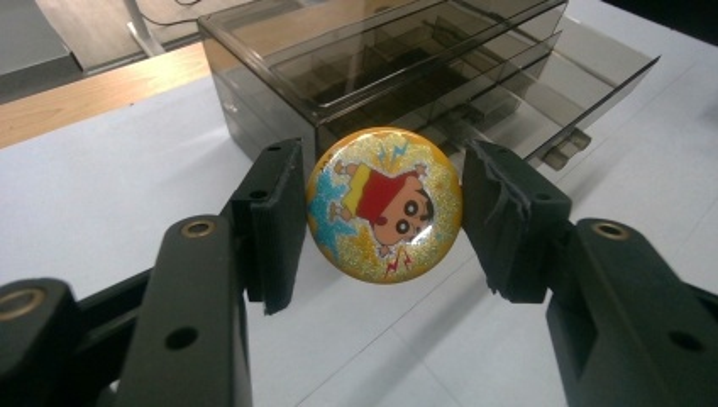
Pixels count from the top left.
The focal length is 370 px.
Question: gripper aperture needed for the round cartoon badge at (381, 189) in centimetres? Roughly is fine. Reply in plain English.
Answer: Probably around 4 centimetres.

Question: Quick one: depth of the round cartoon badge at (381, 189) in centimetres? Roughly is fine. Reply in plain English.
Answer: The depth is 9 centimetres.

